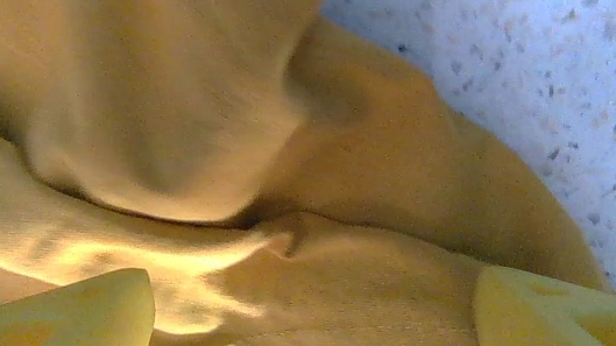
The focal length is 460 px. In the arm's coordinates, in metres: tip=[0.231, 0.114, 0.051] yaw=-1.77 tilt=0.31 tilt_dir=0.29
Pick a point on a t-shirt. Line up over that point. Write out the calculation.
T-shirt: pixel (105, 96)
Where the gripper would land: (320, 262)
Error right in the picture ~ -0.048 m
Error up in the picture ~ 0.039 m
Picture right, in the arm's axes = (cos(yaw), sin(yaw)) = (cos(-1.77), sin(-1.77)) = (-0.198, -0.980)
Picture up, in the arm's axes = (-sin(yaw), cos(yaw)) = (0.980, -0.198)
Move = error right * picture right + error up * picture up = -0.048 * (-0.198, -0.980) + 0.039 * (0.980, -0.198) = (0.048, 0.039) m
Goal = tip + move = (0.231, 0.114) + (0.048, 0.039) = (0.279, 0.153) m
Distance to move = sqrt(0.048**2 + 0.039**2) = 0.062 m
Already lined up (within 0.02 m)? 0.062 >= 0.02, so no
